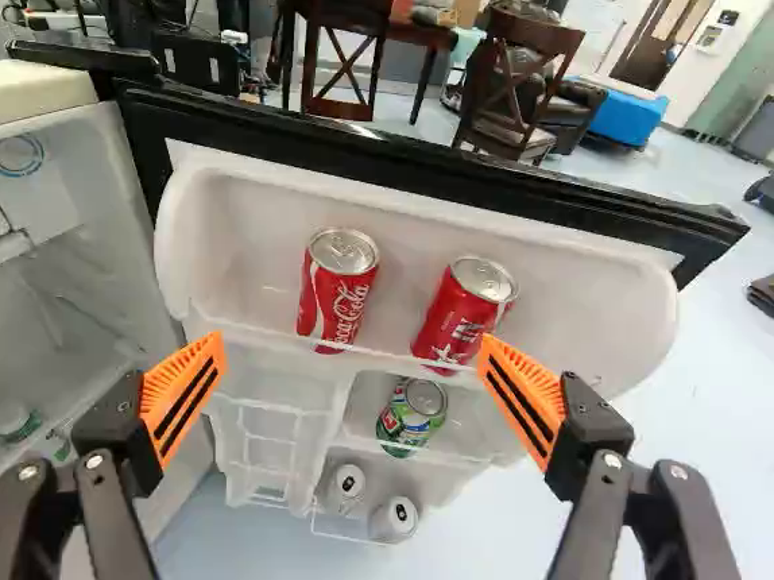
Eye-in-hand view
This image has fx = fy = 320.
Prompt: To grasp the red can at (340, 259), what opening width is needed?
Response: My estimate is 0.051 metres.

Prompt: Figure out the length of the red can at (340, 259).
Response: I'd put the red can at (340, 259) at 0.094 metres.

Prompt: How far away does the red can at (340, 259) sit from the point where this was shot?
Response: Depth: 0.237 metres.

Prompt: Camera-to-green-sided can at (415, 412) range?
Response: Roughly 0.360 metres.

